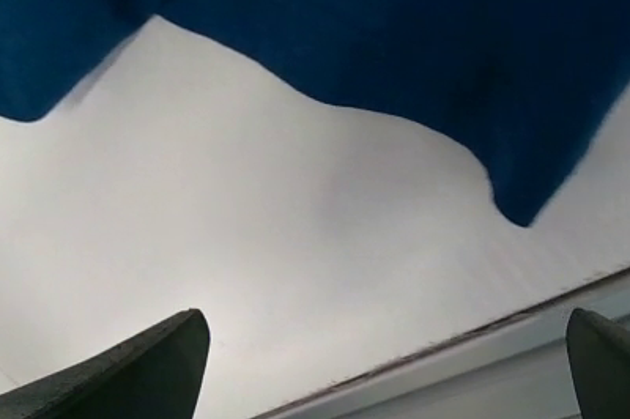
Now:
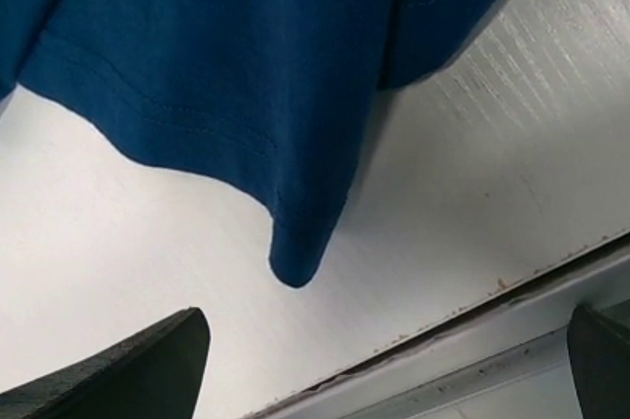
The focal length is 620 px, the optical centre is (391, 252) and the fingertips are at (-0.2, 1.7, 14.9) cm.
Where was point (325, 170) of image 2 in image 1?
[579, 104]
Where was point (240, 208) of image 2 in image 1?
[443, 149]
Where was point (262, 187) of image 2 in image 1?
[473, 129]
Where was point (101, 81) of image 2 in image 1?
[283, 13]
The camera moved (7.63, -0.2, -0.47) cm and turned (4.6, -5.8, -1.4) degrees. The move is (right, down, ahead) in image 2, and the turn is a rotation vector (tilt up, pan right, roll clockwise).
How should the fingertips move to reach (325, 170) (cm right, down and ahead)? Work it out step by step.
Match in image 1: (579, 104)
Lens distortion: small
Corrected for the turn = (579, 104) rotated by (-4.6, 5.8, 1.4) degrees = (649, 157)
Parallax in x = 649 - 325 = 324 px
Pixels from centre = 649 - 391 = 258 px
Depth = (focal length * move right - pixels from centre * move ahead) / parallax = (620 * 7.63 - 258 * (-0.47)) / 324 = (4730.6 - (-121.26)) / 324 = 4851.86 / 324 = 15.0 cm
Right of the camera = (x - centre x) * depth / focal length = (325 - 391) * 15.0 / 620 = -1.6 cm
Down from the camera = (y - centre y) * depth / focal length = (170 - 252) * 15.0 / 620 = -2.0 cm
From the fingertips = (right, down, depth) - fingertips = (-1.6, -2.0, 15.0) - (-0.2, 1.7, 14.9) = (-1.4, -3.7, 0.1) cm
Would closing now pinch that exact spot? no
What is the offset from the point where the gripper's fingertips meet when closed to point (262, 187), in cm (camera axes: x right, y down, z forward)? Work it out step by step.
Match in image 1: (473, 129)
Lens distortion: small
Corrected for the turn = (473, 129) rotated by (-4.6, 5.8, 1.4) degrees = (539, 181)
Parallax in x = 539 - 262 = 277 px
Pixels from centre = 539 - 391 = 148 px
Depth = (focal length * move right - pixels from centre * move ahead) / parallax = (620 * 7.63 - 148 * (-0.47)) / 277 = (4730.6 - (-69.56)) / 277 = 4800.16 / 277 = 17.3 cm
Right of the camera = (x - centre x) * depth / focal length = (262 - 391) * 17.3 / 620 = -3.6 cm
Down from the camera = (y - centre y) * depth / focal length = (187 - 252) * 17.3 / 620 = -1.8 cm
From the fingertips = (right, down, depth) - fingertips = (-3.6, -1.8, 17.3) - (-0.2, 1.7, 14.9) = (-3.4, -3.5, 2.4) cm
Would closing now pinch that exact spot? no
